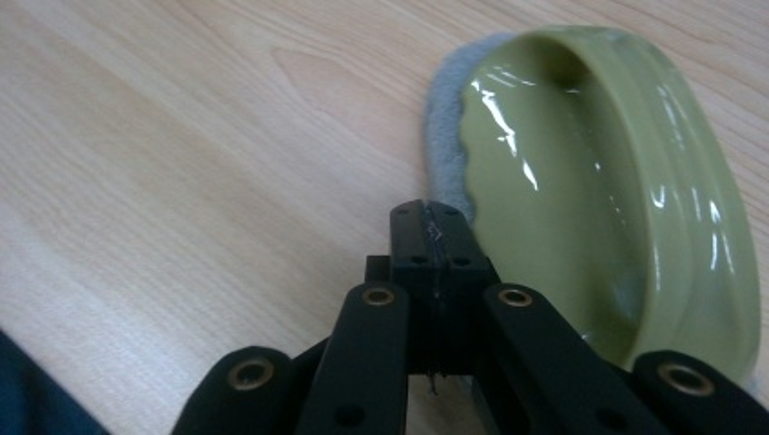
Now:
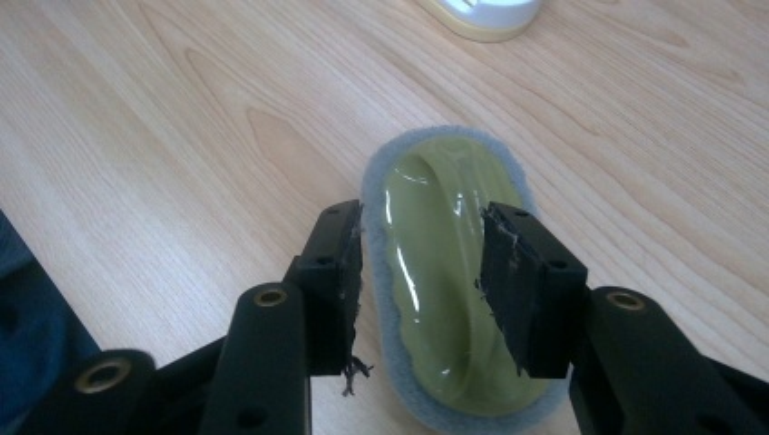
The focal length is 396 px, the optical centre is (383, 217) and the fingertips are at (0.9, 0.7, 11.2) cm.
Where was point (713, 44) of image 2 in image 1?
out of view
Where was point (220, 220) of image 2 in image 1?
[266, 196]
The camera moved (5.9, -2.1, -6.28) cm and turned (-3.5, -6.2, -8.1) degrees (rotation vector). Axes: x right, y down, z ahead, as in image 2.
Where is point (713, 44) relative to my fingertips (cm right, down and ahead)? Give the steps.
Match in image 1: out of view, so can't triangulate
Depth ~ 24.4 cm
Right of the camera ~ 20.5 cm
Down from the camera ~ -10.8 cm
Offset = (right, down, depth) - fingertips = (20.5, -10.8, 24.4) - (0.9, 0.7, 11.2) = (19.6, -11.5, 13.2) cm
Between the fingers? no
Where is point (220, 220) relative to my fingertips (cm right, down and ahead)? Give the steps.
Match in image 1: (266, 196)
Lens distortion: small
Corrected for the turn = (266, 196) rotated by (3.5, 6.2, 8.1) degrees = (316, 159)
Parallax in x = 316 - 220 = 96 px
Pixels from centre = 316 - 383 = -67 px
Depth = (focal length * move right - pixels from centre * move ahead) / parallax = (396 * 5.9 - (-67) * (-6.28)) / 96 = (2336.4 - 420.76) / 96 = 1915.64 / 96 = 20.0 cm
Right of the camera = (x - centre x) * depth / focal length = (220 - 383) * 20.0 / 396 = -8.2 cm
Down from the camera = (y - centre y) * depth / focal length = (220 - 217) * 20.0 / 396 = 0.2 cm
Offset = (right, down, depth) - fingertips = (-8.2, 0.2, 20.0) - (0.9, 0.7, 11.2) = (-9.1, -0.5, 8.8) cm
Between the fingers? no
